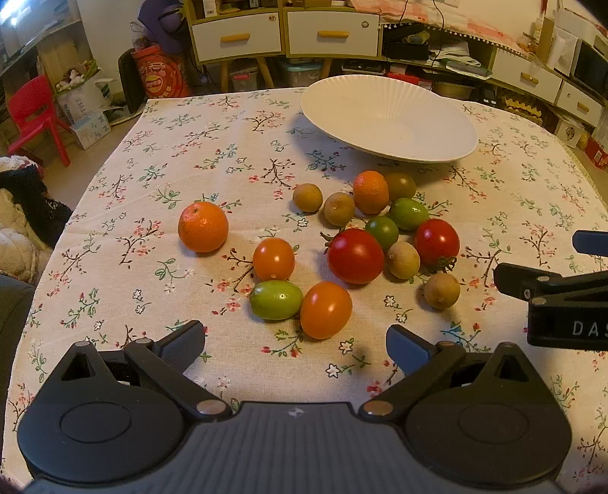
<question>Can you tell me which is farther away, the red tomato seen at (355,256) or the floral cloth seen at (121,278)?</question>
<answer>The floral cloth.</answer>
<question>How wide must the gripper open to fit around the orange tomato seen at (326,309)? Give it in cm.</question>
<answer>3.1 cm.</answer>
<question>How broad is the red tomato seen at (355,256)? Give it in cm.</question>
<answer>3.9 cm.</answer>
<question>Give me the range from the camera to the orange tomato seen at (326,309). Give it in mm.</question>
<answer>168 mm.</answer>
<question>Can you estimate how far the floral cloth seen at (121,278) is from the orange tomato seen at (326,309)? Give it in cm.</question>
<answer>17.7 cm.</answer>
